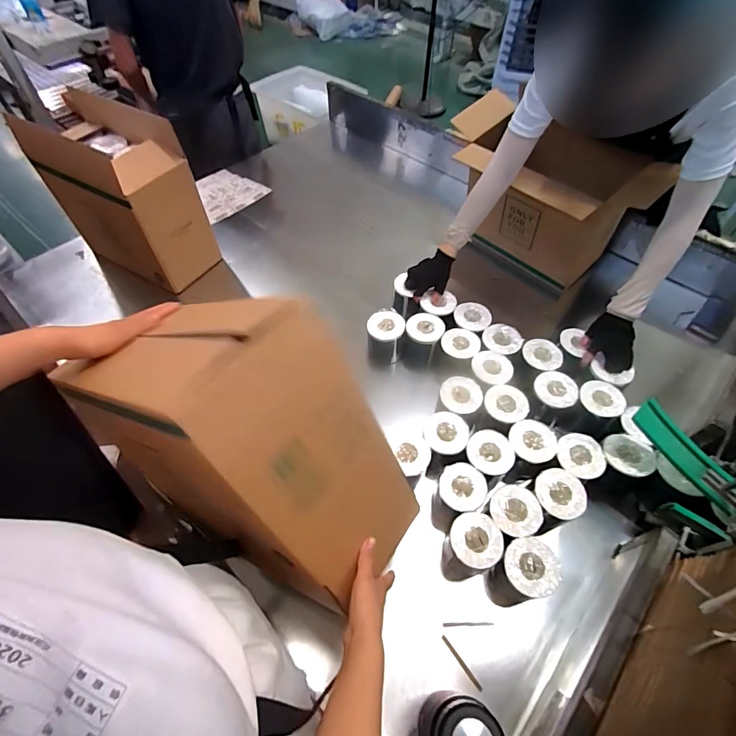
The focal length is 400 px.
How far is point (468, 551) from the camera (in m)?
0.714
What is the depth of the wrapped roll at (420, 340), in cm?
104.9
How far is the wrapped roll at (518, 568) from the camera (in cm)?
73.4
